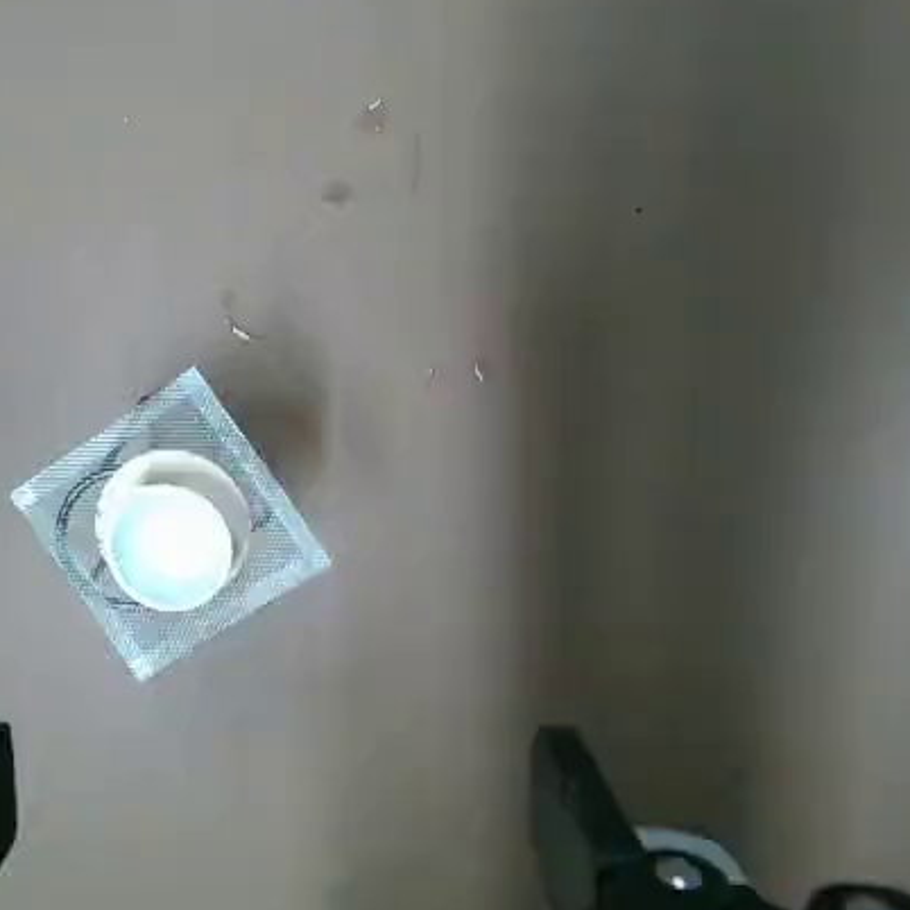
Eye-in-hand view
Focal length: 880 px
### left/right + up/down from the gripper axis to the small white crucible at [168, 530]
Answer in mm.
left 77; down 26

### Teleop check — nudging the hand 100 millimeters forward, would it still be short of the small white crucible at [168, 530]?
Yes.

